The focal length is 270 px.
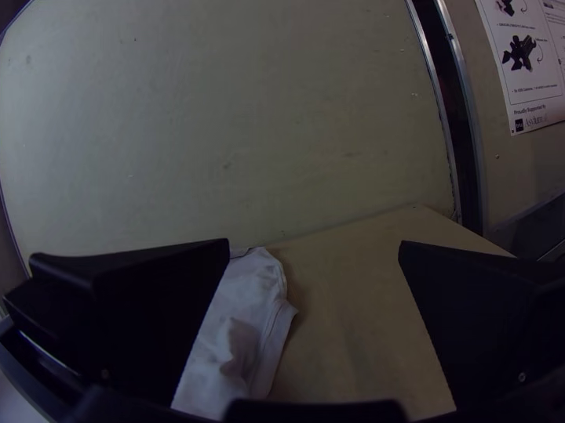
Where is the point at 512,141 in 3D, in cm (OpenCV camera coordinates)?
(59.7, -16.6, 49.5)

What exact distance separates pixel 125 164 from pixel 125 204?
9.8cm

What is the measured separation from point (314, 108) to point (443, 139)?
1.006 feet

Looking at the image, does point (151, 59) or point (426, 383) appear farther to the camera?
point (151, 59)

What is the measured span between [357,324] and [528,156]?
69.1 cm

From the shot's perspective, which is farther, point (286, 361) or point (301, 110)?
point (301, 110)

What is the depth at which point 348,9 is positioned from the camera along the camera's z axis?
454 millimetres

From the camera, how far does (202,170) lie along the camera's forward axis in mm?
561

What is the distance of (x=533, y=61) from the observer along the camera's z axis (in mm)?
411

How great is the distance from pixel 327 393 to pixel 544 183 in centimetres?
84.2

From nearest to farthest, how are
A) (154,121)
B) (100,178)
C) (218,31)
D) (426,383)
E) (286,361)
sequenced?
(426,383)
(286,361)
(218,31)
(154,121)
(100,178)

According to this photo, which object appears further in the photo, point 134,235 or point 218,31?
point 134,235

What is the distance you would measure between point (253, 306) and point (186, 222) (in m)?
0.34

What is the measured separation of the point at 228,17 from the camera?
0.47 m

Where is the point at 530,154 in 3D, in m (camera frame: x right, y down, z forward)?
(0.683, -0.136, 0.501)

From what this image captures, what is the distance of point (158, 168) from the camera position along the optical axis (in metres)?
0.57

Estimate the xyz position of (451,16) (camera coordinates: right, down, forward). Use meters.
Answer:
(0.393, -0.459, 0.417)

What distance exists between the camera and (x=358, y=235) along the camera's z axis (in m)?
0.49

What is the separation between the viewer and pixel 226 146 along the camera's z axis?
0.55 m

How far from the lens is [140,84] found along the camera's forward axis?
0.52 metres

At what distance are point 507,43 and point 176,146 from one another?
879 millimetres

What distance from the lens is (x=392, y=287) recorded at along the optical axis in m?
0.31

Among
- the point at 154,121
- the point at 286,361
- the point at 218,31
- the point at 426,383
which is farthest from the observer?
the point at 154,121
